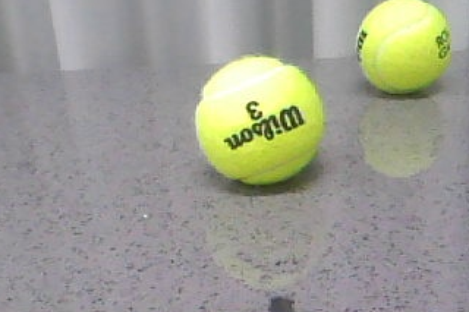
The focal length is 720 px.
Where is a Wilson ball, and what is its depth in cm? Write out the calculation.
Pixel: (260, 119)
Edges: (195, 120), (324, 120)
Size in the image = 324 - 195 = 129 px
Physical size ~ 6.6 cm
Depth = focal length * physical size / size in the image = 720 * 6.6 / 129 = 36.8 cm
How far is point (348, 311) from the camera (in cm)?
27.2
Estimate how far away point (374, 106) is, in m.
0.507
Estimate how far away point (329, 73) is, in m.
0.595
